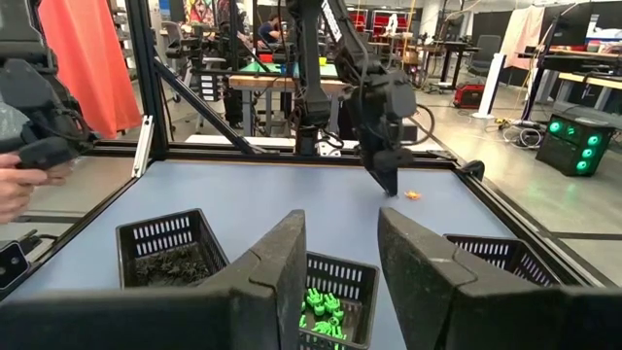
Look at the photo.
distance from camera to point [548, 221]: 2.20 meters
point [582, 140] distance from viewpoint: 2.82 meters
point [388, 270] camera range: 0.09 meters
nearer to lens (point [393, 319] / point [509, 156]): point [393, 319]
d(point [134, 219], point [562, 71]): 4.25 meters
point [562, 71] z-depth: 3.32 meters
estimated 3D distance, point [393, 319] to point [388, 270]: 0.32 meters
